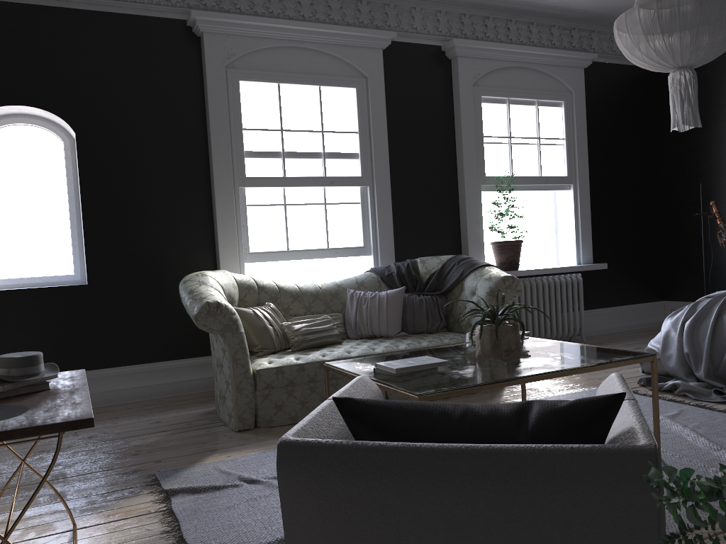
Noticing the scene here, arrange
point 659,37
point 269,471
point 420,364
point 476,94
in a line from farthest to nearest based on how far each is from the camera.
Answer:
1. point 476,94
2. point 659,37
3. point 269,471
4. point 420,364

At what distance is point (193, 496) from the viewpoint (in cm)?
320

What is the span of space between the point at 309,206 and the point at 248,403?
99.1 inches

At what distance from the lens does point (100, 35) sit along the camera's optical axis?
5505 millimetres

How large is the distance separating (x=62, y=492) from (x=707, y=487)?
339 centimetres

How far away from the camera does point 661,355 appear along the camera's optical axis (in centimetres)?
508

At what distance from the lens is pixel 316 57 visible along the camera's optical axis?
6268 millimetres

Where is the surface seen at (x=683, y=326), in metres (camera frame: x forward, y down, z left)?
(5.05, 0.34, -2.57)

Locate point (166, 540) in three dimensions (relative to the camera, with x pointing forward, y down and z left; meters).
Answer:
(2.71, 1.10, 0.85)

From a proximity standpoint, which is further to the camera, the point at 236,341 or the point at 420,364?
the point at 236,341

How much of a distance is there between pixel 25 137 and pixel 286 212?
2.39 metres

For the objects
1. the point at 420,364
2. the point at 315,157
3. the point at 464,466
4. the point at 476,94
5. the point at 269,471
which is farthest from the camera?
the point at 476,94

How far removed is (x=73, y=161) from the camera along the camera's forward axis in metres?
5.70

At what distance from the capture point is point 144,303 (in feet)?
18.7

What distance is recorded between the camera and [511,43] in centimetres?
738

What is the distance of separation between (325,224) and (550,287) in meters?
2.75

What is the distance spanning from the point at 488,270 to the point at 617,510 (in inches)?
180

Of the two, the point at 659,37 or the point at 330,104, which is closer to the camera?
the point at 659,37

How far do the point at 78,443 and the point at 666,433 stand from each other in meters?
3.84

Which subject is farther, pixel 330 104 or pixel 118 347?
pixel 330 104

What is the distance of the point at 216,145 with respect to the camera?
19.1 ft

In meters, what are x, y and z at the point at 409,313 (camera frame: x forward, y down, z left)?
(5.65, 0.26, -0.42)

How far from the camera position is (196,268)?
588 centimetres
